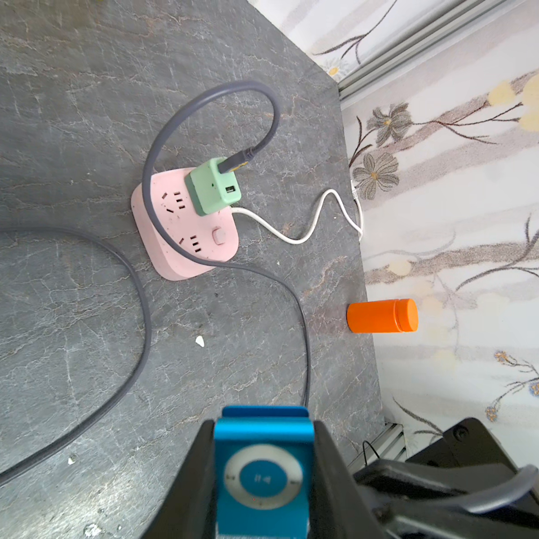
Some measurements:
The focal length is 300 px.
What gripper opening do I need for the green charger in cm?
4.9 cm
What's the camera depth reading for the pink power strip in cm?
31.0 cm
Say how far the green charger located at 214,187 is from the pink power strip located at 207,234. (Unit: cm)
5.3 cm
